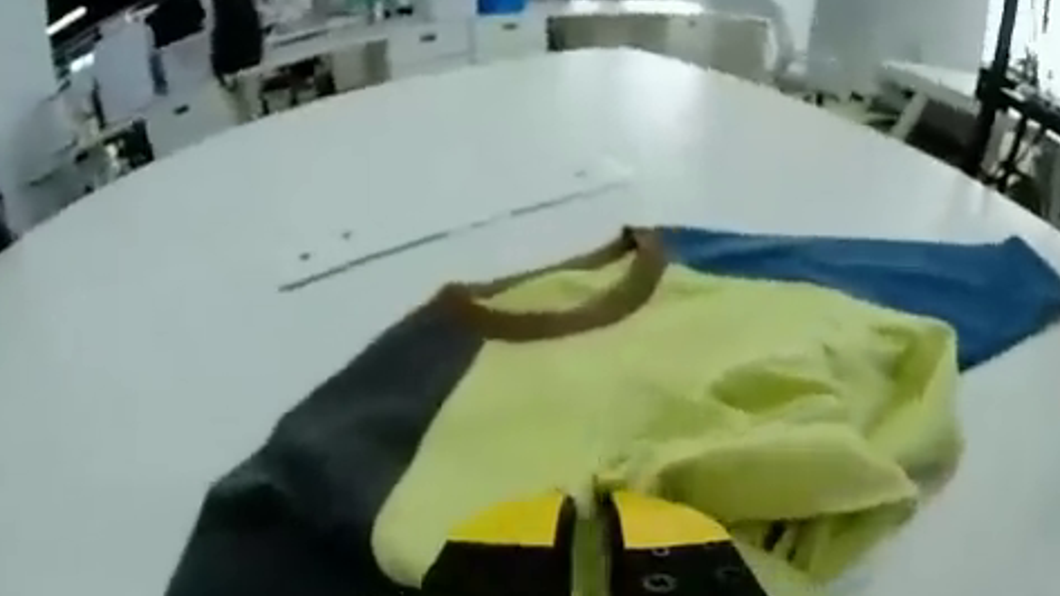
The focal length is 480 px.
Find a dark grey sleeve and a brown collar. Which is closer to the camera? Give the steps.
Dark grey sleeve: pixel (279, 563), depth ≈ 12.7 cm
Brown collar: pixel (467, 299), depth ≈ 24.7 cm
Depths: 12.7 < 24.7
Answer: dark grey sleeve
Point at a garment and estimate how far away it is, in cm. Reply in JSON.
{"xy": [382, 451], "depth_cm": 17.1}
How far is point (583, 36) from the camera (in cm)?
232.8
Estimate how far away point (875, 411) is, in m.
0.164
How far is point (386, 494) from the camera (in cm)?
15.2
